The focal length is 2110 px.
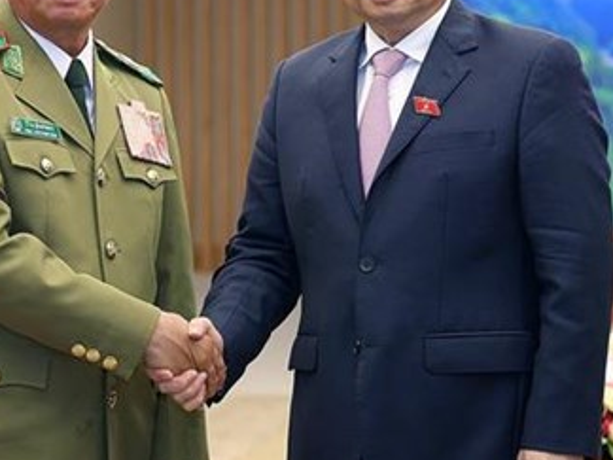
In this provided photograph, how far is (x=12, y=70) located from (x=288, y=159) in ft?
1.40

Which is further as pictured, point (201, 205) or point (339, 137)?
point (201, 205)

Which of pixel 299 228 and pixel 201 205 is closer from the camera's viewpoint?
pixel 299 228

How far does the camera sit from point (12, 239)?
2753 millimetres

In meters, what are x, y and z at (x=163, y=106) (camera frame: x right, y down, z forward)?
(-0.22, -0.19, 3.18)

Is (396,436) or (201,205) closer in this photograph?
(396,436)

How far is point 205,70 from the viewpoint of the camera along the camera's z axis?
14.1 m

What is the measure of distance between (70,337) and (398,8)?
648 mm

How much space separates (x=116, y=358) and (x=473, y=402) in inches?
19.3

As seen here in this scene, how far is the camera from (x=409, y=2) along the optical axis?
2935 millimetres

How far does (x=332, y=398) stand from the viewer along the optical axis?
2.95 m

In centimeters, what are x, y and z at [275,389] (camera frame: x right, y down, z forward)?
(-13, 68, 903)

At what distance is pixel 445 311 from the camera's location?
2.87m

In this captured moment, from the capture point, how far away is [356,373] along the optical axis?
2.92m

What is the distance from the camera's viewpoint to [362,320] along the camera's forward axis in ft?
9.53

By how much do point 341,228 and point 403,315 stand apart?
0.16 m

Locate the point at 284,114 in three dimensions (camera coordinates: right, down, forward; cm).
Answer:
(-3, -17, 310)

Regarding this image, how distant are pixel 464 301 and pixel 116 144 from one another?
21.5 inches

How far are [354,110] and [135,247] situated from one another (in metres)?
0.37

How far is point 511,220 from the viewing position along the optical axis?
2881mm

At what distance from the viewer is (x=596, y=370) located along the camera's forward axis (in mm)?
2871
